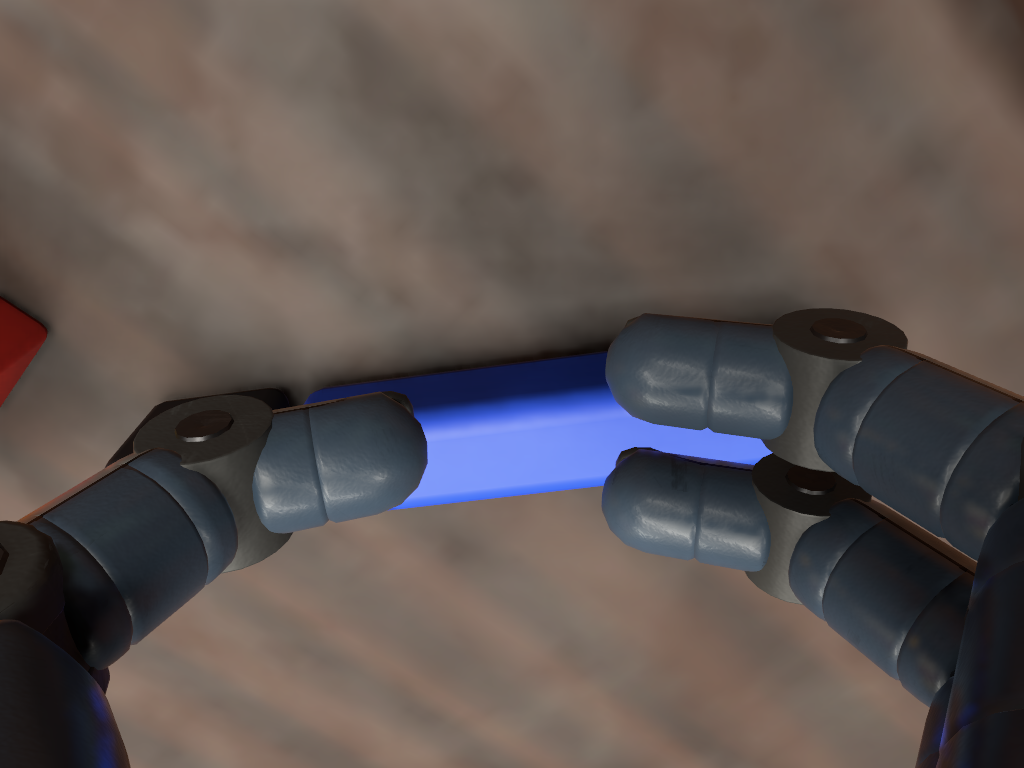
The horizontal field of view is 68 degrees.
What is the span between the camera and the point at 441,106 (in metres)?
0.156

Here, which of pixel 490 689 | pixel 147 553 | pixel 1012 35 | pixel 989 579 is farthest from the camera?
pixel 490 689

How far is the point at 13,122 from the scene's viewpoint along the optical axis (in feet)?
0.520

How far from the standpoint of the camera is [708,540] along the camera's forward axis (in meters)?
0.107

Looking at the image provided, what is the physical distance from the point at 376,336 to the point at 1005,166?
0.474 feet

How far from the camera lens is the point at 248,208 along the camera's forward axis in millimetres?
167

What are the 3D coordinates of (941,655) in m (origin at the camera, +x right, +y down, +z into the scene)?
(0.048, 0.030, 0.084)

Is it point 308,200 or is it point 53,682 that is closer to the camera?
point 53,682

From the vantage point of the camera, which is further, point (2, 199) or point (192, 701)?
point (192, 701)

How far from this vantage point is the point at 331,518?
0.107 meters

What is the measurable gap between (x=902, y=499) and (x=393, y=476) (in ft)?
0.208

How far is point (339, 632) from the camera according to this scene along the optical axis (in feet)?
0.751

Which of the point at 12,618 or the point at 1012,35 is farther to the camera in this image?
the point at 1012,35

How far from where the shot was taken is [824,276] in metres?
0.173

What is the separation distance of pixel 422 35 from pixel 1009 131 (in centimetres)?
12.4

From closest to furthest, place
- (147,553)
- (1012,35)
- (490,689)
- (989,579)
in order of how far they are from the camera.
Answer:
(989,579) < (147,553) < (1012,35) < (490,689)

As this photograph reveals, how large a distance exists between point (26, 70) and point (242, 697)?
189 mm

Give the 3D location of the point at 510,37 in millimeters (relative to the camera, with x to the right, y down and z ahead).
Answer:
(0, -69, 150)

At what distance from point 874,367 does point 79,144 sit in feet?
0.528

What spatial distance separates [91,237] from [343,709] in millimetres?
164

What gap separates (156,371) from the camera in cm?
18.6

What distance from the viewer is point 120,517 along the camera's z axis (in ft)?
0.286

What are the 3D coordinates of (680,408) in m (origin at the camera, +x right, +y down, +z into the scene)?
(0.022, 0.003, 0.100)
